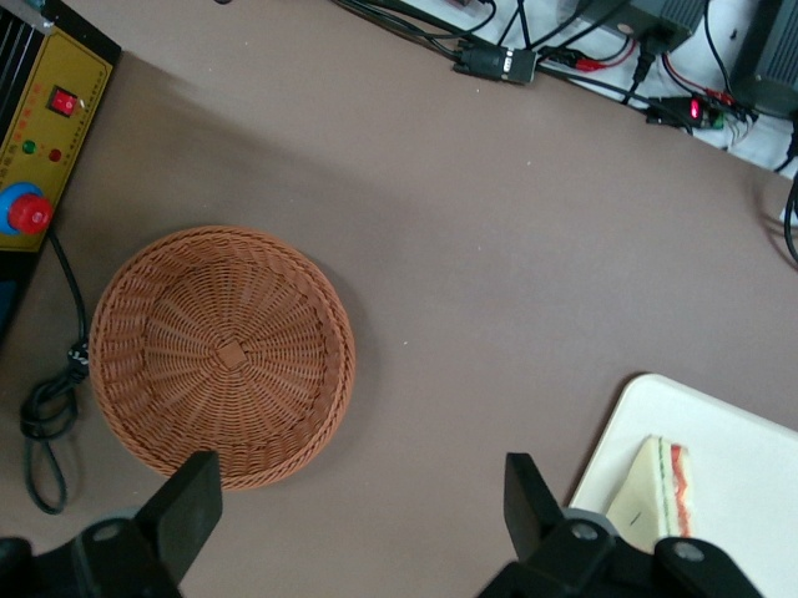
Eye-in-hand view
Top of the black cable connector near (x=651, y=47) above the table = 1 inch
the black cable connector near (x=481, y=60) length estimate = 3 inches
